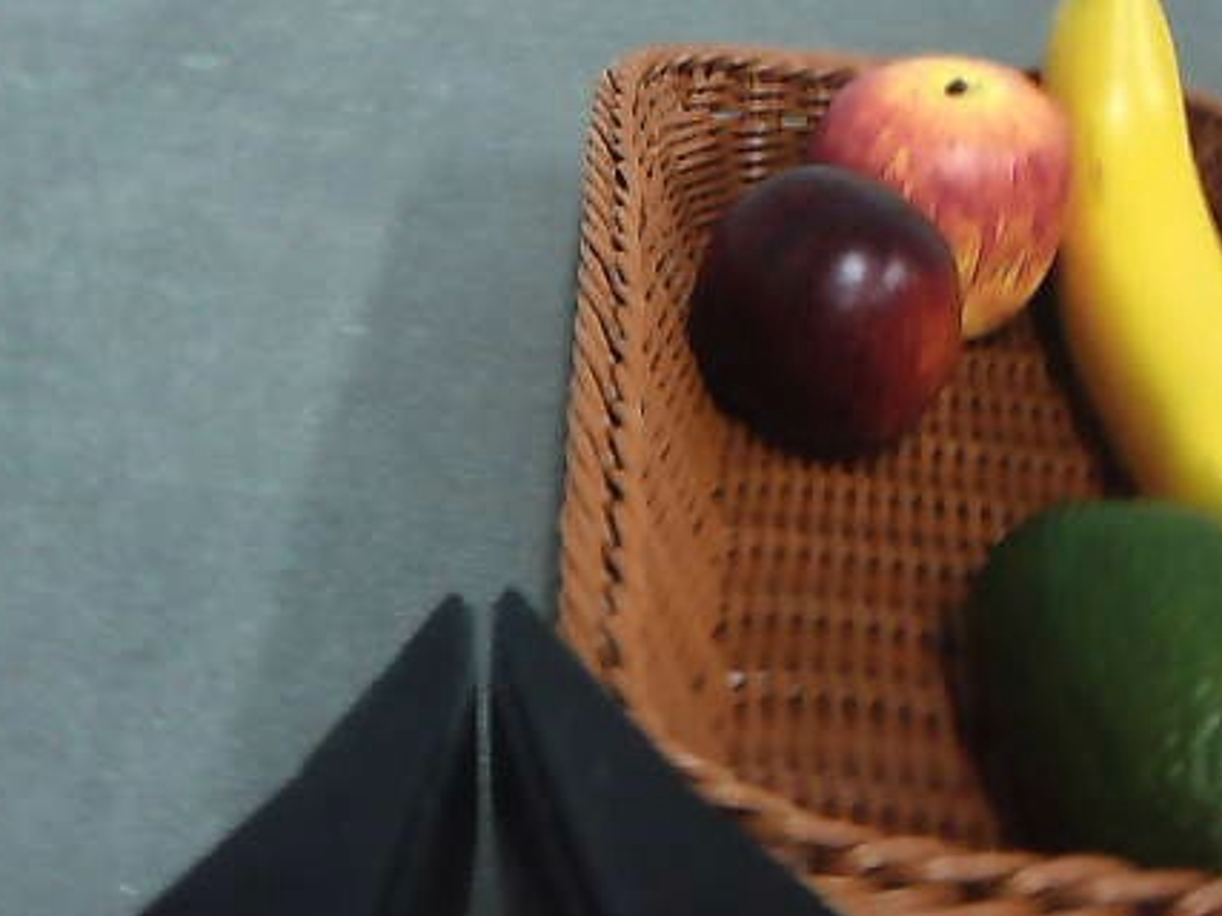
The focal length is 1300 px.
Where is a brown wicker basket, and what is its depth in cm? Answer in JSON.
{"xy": [651, 490], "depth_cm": 23.6}
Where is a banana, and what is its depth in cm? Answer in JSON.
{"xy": [1171, 287], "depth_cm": 31.8}
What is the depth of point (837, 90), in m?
0.40
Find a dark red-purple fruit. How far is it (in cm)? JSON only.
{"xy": [831, 310], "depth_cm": 29.1}
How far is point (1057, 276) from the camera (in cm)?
35.0
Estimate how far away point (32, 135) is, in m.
0.46
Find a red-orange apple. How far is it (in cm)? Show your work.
Pixel: (951, 167)
Opposite edges: (882, 63), (1048, 267)
Apparent span = sqrt((1048 - 882)^2 + (267 - 63)^2) = 263 px
Physical span ≈ 7.0 cm
Depth = focal length * physical span / apparent span = 1300 * 7.0 / 263 = 34.6 cm
